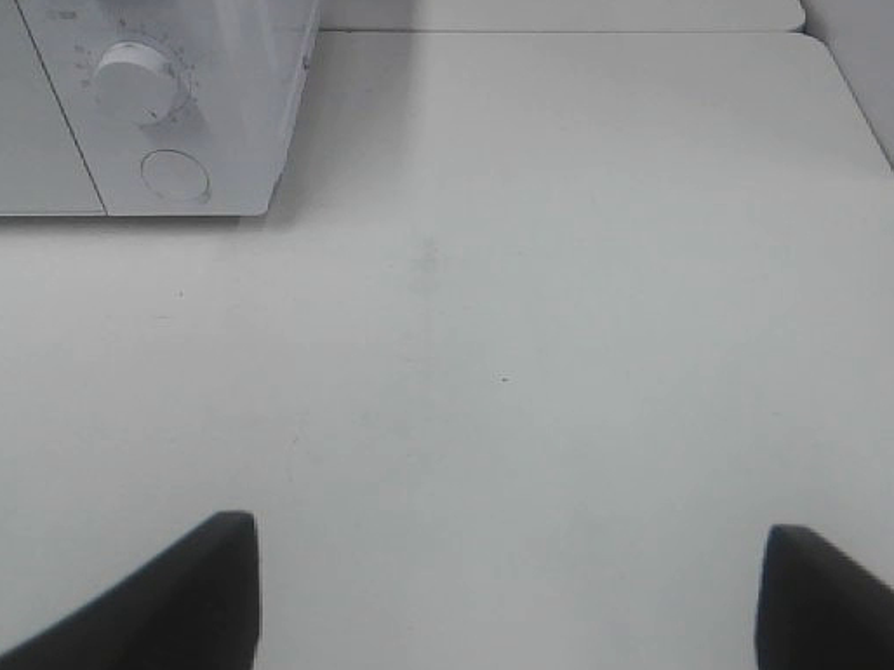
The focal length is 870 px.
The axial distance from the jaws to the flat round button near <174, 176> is 38.6 cm.
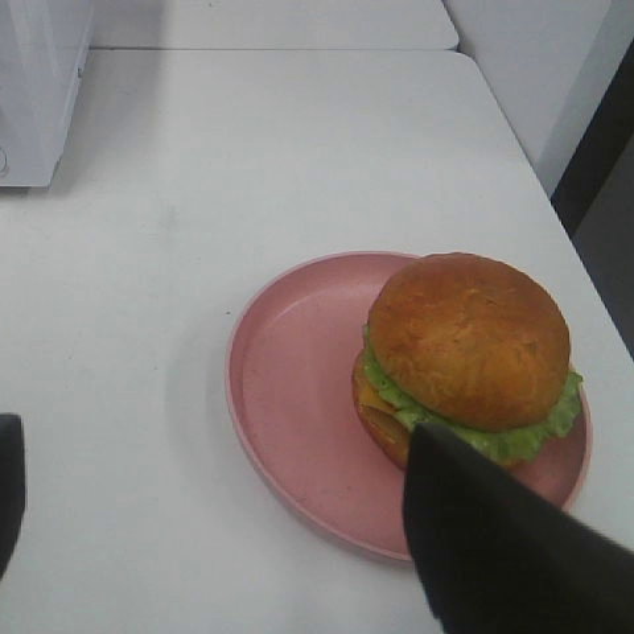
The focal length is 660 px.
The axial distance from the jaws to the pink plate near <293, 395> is 25.2 cm.
